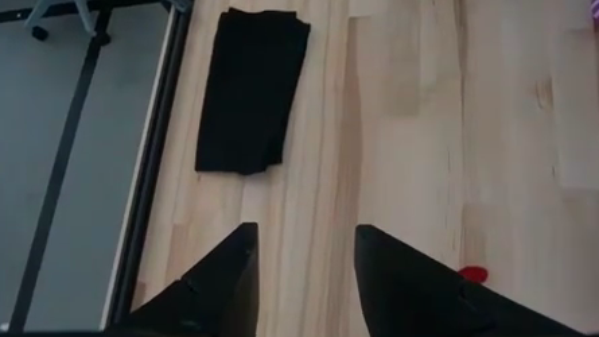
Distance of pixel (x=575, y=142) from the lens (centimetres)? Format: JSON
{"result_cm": 47.8}
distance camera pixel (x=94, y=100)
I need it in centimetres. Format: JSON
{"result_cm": 188.6}
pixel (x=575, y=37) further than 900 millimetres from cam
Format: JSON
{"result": false}
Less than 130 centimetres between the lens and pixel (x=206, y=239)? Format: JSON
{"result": true}
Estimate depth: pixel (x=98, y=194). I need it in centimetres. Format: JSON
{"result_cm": 170.8}
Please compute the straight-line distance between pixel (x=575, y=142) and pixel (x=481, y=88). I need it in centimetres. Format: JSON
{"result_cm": 11.2}
